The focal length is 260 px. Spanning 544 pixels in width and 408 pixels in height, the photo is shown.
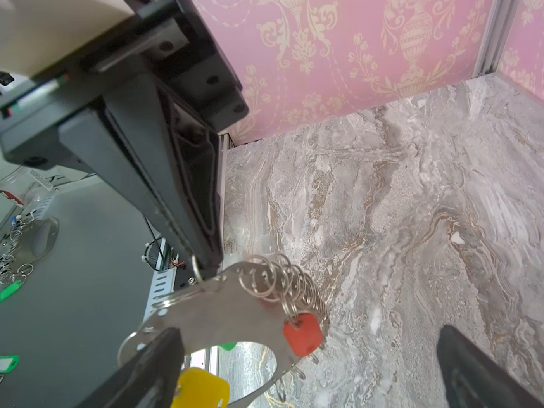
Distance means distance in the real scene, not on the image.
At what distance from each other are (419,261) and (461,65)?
579 mm

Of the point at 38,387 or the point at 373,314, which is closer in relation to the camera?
the point at 373,314

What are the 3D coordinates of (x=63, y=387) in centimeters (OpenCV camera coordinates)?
(-29.8, 24.8, 43.8)

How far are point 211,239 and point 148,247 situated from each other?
473 mm

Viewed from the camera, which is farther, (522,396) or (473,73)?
(473,73)

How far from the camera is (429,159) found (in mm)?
480

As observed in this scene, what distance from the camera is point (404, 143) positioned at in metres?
0.525

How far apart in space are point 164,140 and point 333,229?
377 mm

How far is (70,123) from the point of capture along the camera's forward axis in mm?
119

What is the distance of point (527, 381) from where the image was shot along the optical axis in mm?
265

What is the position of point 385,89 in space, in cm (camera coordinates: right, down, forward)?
(31.1, -29.3, 66.6)

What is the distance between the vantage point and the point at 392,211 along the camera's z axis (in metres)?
0.438

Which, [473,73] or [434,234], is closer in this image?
[434,234]

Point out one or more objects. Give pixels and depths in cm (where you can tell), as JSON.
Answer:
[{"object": "red tag", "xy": [303, 337], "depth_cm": 16.5}, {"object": "yellow tag", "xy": [198, 396]}]

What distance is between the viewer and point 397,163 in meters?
0.498

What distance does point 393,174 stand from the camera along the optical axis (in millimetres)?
486

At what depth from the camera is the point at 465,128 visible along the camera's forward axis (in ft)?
1.637

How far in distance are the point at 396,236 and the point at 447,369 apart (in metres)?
0.360
